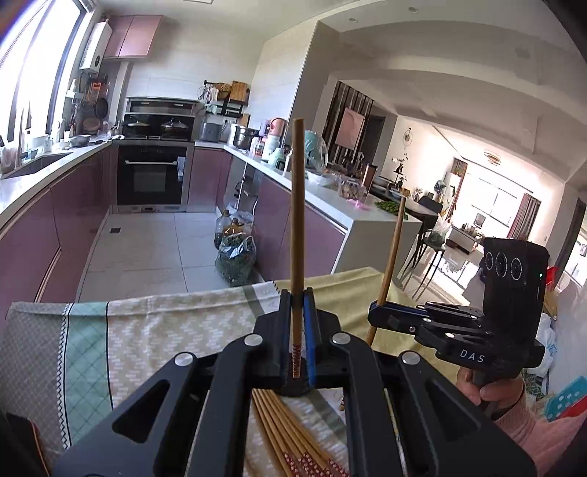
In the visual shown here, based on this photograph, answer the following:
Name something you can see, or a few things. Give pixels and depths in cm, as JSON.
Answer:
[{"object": "patterned green-and-cream cloth", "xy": [154, 330], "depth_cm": 29.1}]

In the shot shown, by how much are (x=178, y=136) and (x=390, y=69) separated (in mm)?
2526

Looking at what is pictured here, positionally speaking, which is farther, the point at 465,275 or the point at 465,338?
the point at 465,275

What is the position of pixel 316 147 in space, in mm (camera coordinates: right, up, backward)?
(175, 724, -1718)

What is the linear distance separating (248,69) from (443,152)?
586.3 cm

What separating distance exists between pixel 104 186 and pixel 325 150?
213.8 centimetres

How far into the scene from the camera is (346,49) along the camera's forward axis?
202.7cm

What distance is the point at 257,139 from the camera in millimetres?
1927

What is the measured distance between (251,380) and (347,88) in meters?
4.174

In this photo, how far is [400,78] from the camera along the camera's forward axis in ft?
6.867

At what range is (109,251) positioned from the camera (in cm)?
136.5

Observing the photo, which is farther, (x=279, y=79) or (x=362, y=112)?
(x=362, y=112)

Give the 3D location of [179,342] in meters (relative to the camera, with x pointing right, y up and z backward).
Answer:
(-0.182, -0.165, -0.294)

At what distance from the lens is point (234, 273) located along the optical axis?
58.19 inches

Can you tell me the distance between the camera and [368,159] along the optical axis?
4298 millimetres

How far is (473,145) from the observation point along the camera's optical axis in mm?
4045

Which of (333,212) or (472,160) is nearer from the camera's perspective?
(333,212)

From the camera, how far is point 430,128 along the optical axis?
456.1 cm
